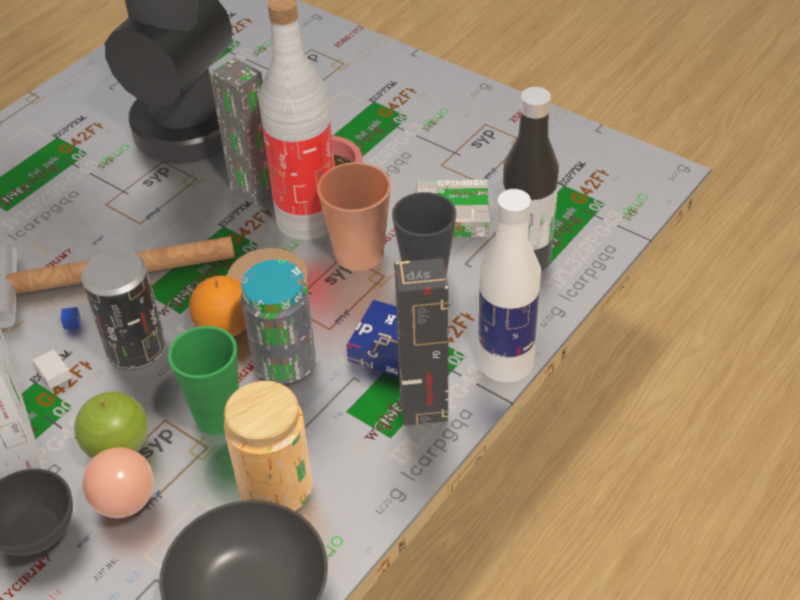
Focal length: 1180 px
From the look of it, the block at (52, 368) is 4.1ft from the camera.
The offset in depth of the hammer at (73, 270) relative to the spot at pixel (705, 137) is -4.8ft.
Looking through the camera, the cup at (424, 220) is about 4.4ft away.
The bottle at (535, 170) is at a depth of 4.1ft.
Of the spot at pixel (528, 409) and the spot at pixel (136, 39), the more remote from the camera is the spot at pixel (528, 409).
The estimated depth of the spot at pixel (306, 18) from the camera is 5.6ft.
